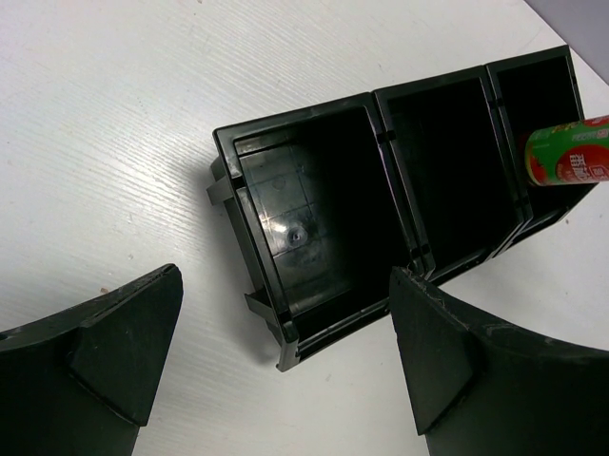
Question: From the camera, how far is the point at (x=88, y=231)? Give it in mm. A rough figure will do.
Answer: Maybe 264 millimeters.

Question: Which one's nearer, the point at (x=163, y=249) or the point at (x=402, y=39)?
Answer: That would be the point at (x=163, y=249).

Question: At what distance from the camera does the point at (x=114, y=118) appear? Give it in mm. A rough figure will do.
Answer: 273 millimeters from the camera.

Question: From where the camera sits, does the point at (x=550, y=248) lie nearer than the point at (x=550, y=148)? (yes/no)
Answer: no

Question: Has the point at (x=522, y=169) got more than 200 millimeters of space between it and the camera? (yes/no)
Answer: yes

